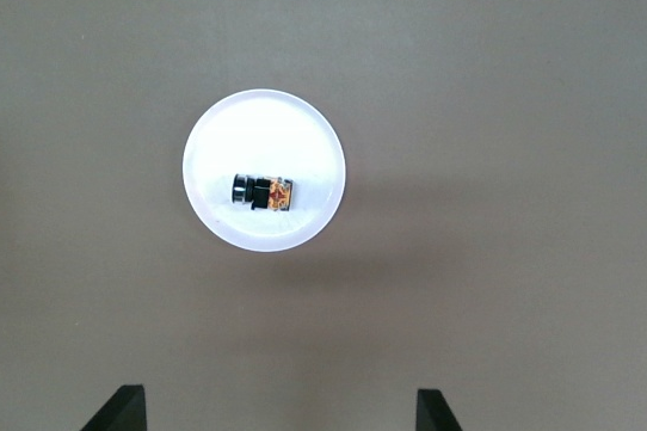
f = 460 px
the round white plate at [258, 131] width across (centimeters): 18.5
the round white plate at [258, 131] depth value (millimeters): 530
